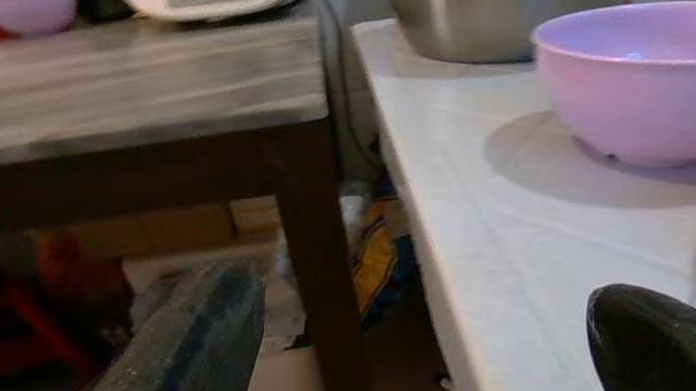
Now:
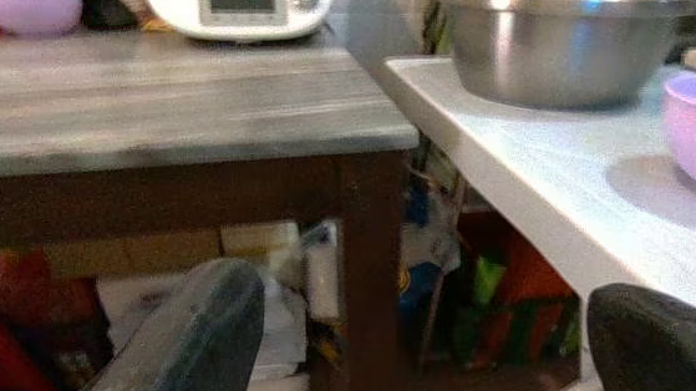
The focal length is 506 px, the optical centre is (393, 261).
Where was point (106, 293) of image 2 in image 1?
[131, 272]
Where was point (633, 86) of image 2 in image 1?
hidden
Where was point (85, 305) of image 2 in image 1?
[116, 283]
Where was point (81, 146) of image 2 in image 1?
out of view
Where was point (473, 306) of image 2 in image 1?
hidden
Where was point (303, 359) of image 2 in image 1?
[301, 331]
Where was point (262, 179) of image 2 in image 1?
[177, 160]
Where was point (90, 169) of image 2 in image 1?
[6, 160]
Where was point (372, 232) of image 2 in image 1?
[304, 206]
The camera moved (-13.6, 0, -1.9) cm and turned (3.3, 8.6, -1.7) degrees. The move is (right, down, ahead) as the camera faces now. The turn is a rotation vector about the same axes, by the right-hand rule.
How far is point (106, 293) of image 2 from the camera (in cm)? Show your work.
In image 1: (131, 272)
Lens distortion: small
Corrected for the turn = (131, 272) rotated by (-3.3, -8.6, 1.7) degrees = (24, 294)
Parallax in x = 24 - 106 = -82 px
Pixels from centre = 24 - 393 = -369 px
Depth = (focal length * move right - pixels from centre * move ahead) / parallax = (506 * (-13.6) - (-369) * (-1.9)) / (-82) = (-6881.6 - 701.1) / (-82) = -7582.7 / (-82) = 92.5 cm
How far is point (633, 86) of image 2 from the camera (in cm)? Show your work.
In image 1: hidden, so can't triangulate
Estimated depth: about 49.9 cm
